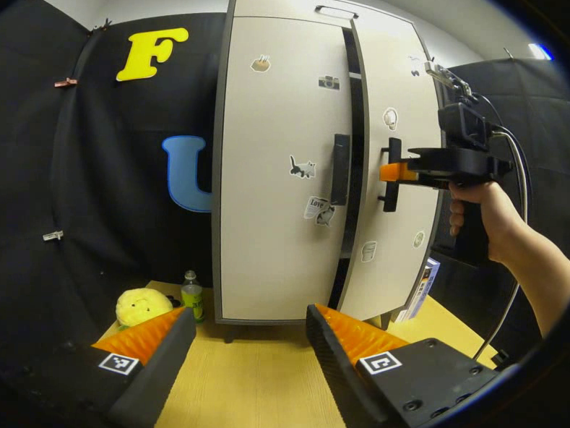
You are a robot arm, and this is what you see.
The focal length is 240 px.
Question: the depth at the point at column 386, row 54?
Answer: about 0.388 meters

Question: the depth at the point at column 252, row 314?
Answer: about 0.504 meters

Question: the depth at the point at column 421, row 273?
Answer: about 0.521 meters

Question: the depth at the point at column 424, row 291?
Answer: about 0.623 meters

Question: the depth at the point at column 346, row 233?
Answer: about 0.471 meters

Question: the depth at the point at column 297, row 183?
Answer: about 0.429 meters

